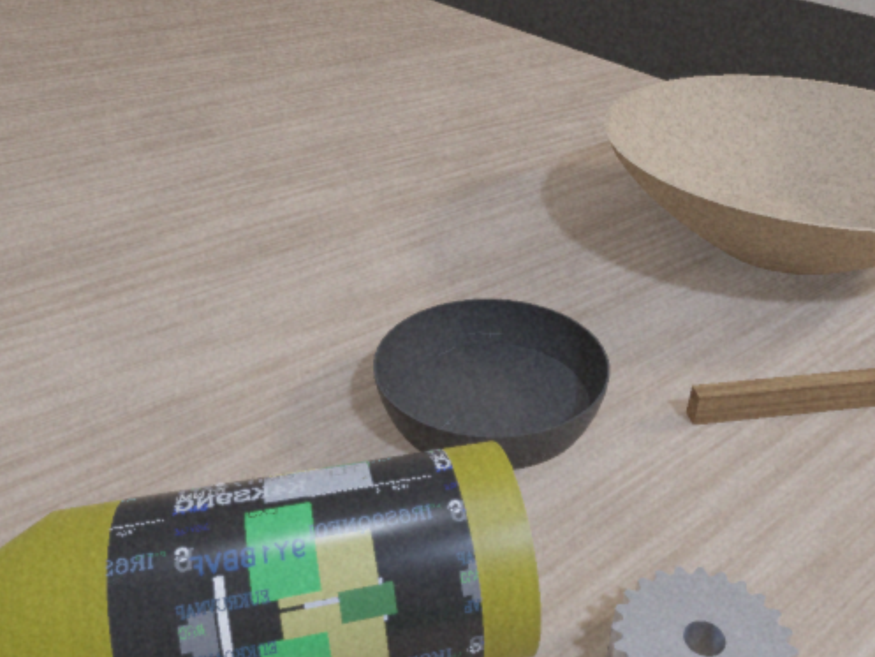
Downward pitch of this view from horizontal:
33°
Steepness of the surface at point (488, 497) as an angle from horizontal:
14°
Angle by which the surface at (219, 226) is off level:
0°
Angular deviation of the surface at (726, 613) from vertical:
90°
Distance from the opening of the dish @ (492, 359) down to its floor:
0.020 meters
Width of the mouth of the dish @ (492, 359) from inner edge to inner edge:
0.091 meters
